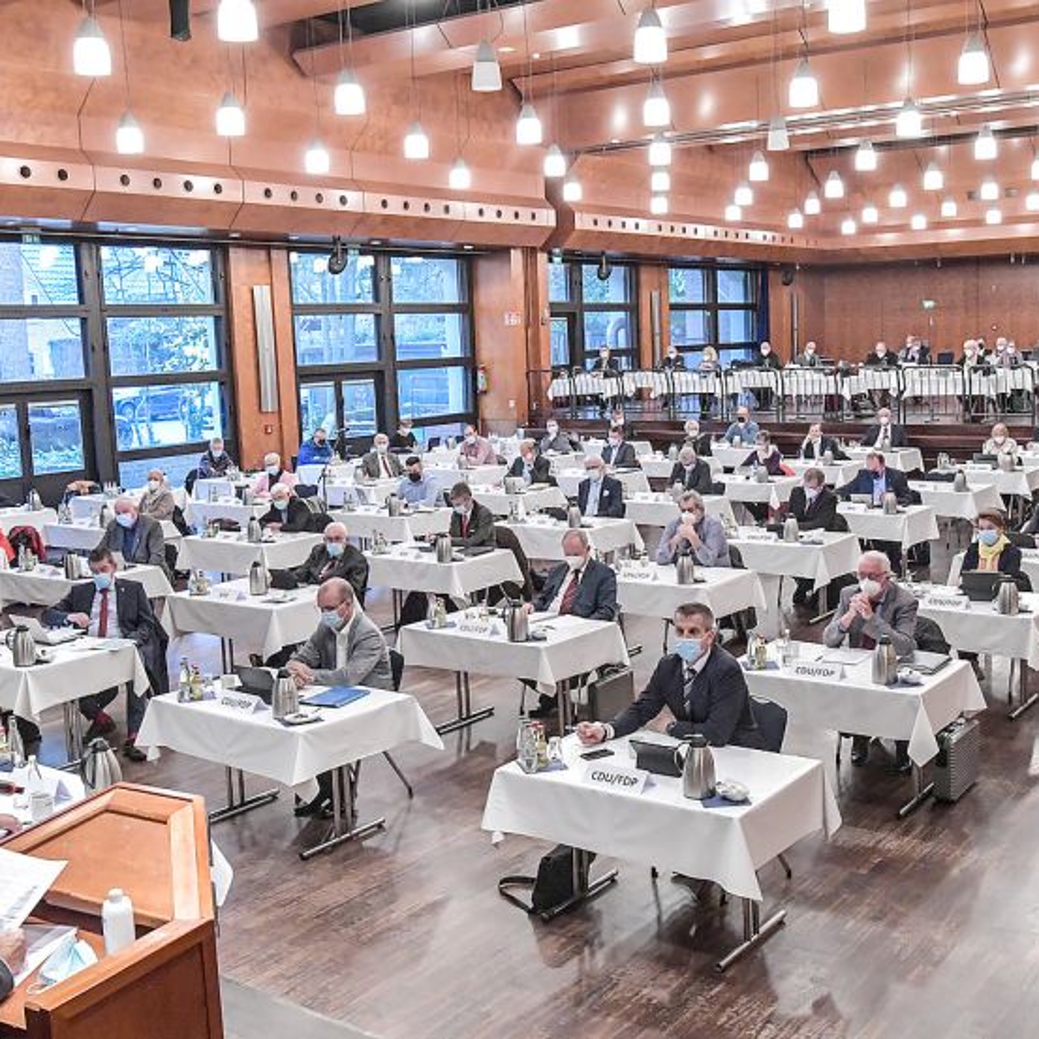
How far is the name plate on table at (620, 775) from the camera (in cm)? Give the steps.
Endpoints: (588, 769), (652, 785)
Real size ≈ 28.4 cm
Size in the image = √((652 - 588)² + (785 - 769)²) = 66 px
Focal length ≈ 1340 px
Depth = focal length · real size / size in the image = 1340 · 28.4 / 66 = 576.6 cm
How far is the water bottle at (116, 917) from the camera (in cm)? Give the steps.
Endpoints: (112, 888), (120, 951)
Real size ≈ 12.3 cm
Size in the image = √((120 - 112)² + (951 - 888)²) = 64 px
Depth = focal length · real size / size in the image = 1340 · 12.3 / 64 = 257.5 cm
